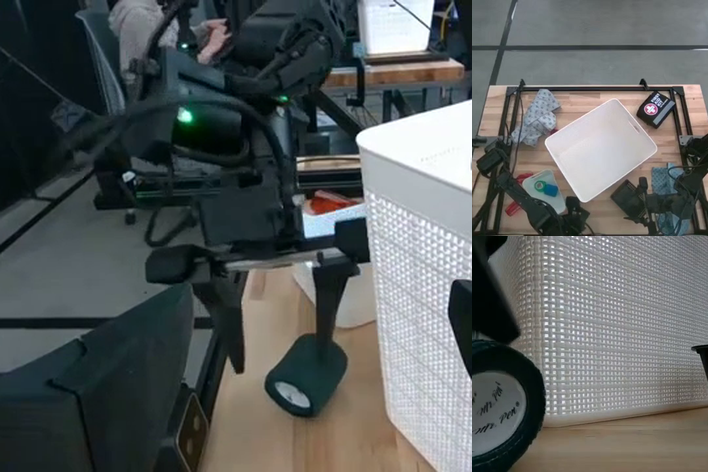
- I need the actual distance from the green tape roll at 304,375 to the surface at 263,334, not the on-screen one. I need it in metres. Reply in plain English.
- I get 0.10 meters.
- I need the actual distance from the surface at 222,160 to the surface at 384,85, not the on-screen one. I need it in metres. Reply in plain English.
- I get 1.29 meters.
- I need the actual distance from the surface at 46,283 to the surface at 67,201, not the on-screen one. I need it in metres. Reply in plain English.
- I get 0.98 meters.
